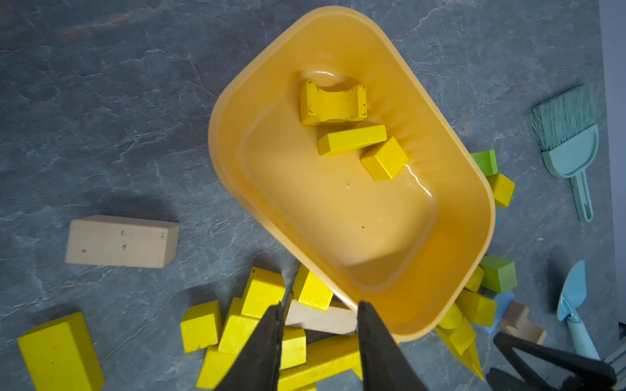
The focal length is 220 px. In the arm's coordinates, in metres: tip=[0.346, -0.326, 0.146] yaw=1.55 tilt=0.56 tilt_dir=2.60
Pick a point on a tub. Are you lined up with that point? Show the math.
Tub: pixel (338, 216)
Where the gripper would land: (277, 249)
Error right in the image: about 0.062 m
Error up in the image: about 0.028 m
Image right, in the arm's axes = (cos(yaw), sin(yaw)) = (cos(1.55), sin(1.55)) = (0.021, 1.000)
Image up, in the arm's axes = (-sin(yaw), cos(yaw)) = (-1.000, 0.021)
Move = error right * image right + error up * image up = 0.062 * (0.021, 1.000) + 0.028 * (-1.000, 0.021) = (-0.027, 0.063) m
New position = tip + move = (0.346, -0.326) + (-0.027, 0.063) = (0.319, -0.263) m
Length of the move = sqrt((-0.027)^2 + 0.063^2) = 0.069 m
Lined up (within 0.02 m)? 0.069 >= 0.02, so no
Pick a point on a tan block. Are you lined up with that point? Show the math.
Tan block: pixel (325, 323)
Where the gripper would land: (277, 249)
Error right in the image: about 0.045 m
Error up in the image: about -0.069 m
Image right, in the arm's axes = (cos(yaw), sin(yaw)) = (cos(1.55), sin(1.55)) = (0.021, 1.000)
Image up, in the arm's axes = (-sin(yaw), cos(yaw)) = (-1.000, 0.021)
Move = error right * image right + error up * image up = 0.045 * (0.021, 1.000) + (-0.069) * (-1.000, 0.021) = (0.070, 0.044) m
New position = tip + move = (0.346, -0.326) + (0.070, 0.044) = (0.416, -0.282) m
Length of the move = sqrt(0.070^2 + 0.044^2) = 0.083 m
Lined up (within 0.02 m)? 0.083 >= 0.02, so no
